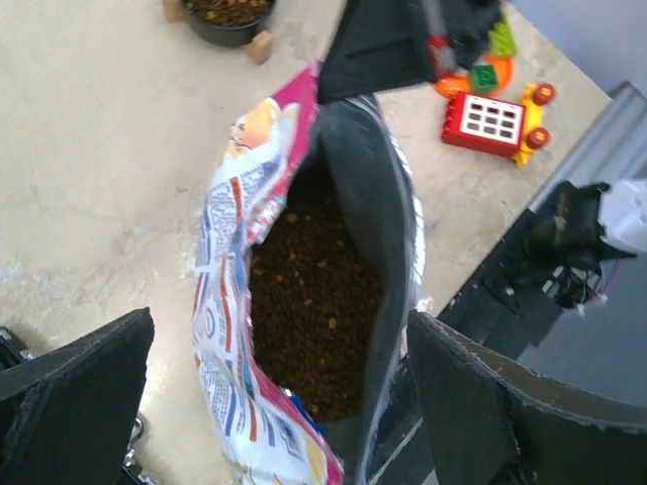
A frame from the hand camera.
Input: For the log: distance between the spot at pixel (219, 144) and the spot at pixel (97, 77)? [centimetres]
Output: Somewhere around 17.8 centimetres.
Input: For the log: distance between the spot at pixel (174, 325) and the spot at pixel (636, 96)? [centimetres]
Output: Somewhere around 74.3 centimetres.
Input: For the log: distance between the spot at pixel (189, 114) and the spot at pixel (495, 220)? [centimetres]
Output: Somewhere around 43.3 centimetres.
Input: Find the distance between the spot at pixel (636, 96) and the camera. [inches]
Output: Roughly 26.6 inches from the viewpoint.
